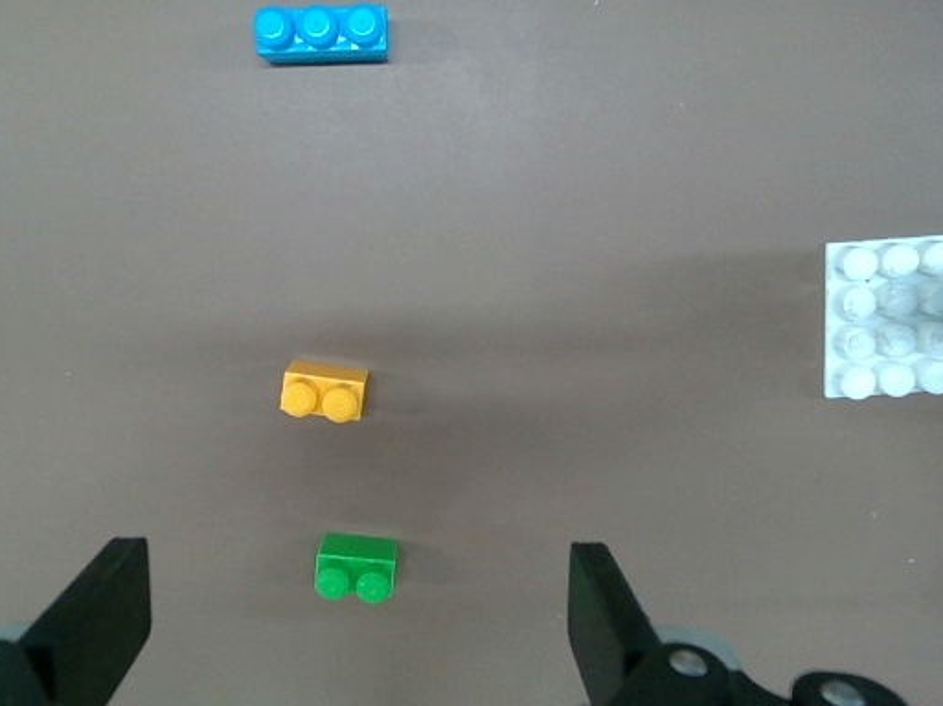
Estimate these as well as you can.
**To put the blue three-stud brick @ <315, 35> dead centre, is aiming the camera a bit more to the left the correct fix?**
yes

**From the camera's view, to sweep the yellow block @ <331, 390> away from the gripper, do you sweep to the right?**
no

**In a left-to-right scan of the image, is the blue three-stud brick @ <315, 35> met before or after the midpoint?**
before

